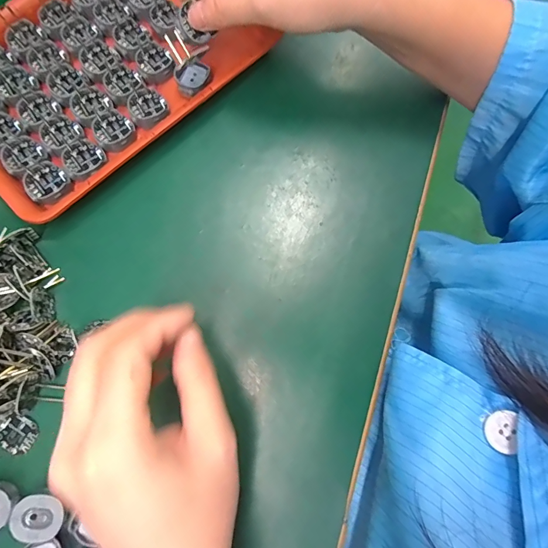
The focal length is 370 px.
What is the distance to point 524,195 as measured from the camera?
9.93 inches

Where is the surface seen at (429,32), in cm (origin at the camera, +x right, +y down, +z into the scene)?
(9.4, -14.7, 22.8)

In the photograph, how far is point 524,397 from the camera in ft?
0.610

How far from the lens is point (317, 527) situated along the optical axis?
246 mm

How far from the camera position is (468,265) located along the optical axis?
0.760 ft

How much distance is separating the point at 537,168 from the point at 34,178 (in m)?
0.337

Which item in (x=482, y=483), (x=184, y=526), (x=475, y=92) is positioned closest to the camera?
(x=184, y=526)

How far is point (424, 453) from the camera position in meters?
0.186

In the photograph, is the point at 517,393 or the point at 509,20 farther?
the point at 509,20

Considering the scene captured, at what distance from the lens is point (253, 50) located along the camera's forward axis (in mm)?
288

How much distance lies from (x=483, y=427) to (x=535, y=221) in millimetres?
129

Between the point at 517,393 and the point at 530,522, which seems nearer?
the point at 530,522

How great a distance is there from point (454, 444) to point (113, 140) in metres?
0.289

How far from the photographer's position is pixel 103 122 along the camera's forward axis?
27.4 centimetres

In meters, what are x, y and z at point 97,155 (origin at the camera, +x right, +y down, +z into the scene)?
(-0.127, -0.085, 0.269)

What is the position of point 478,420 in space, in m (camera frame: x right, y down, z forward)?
(0.106, 0.076, 0.195)

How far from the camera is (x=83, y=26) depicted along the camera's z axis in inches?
11.34

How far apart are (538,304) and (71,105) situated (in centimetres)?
32.6

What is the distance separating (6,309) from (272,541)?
0.750 feet

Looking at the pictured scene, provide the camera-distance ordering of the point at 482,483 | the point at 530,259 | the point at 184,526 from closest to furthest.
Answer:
the point at 184,526
the point at 482,483
the point at 530,259

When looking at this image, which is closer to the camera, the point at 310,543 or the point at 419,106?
the point at 310,543

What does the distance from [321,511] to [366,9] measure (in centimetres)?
31.4

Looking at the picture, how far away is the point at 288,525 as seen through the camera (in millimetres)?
242
